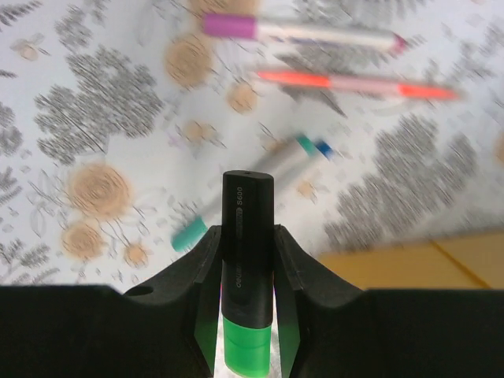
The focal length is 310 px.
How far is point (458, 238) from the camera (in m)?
0.257
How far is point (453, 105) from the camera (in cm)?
21.8
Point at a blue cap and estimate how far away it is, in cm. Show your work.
Location: (190, 235)
Edges: (174, 248), (204, 223)
Apparent size = √((204 - 174)² + (248 - 223)²) = 39 px
Real size ≈ 2.9 cm
Distance from the camera = focal length × real size / apparent size = 310 × 2.9 / 39 = 23.1 cm
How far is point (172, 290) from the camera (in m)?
0.073
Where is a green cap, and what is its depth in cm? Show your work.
Location: (246, 344)
Edges: (224, 347), (269, 347)
Apparent size = 269 - 224 = 45 px
Real size ≈ 2.1 cm
Distance from the camera = focal length × real size / apparent size = 310 × 2.1 / 45 = 14.5 cm
